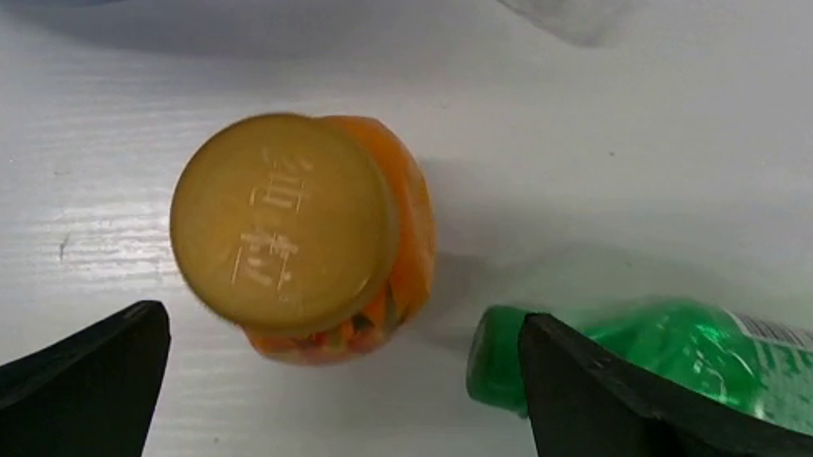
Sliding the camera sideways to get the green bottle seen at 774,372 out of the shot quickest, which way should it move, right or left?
left
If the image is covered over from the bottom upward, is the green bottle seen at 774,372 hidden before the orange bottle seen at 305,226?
yes
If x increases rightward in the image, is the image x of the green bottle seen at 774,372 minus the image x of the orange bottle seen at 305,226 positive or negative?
positive
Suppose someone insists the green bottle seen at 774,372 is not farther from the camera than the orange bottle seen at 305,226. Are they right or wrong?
wrong
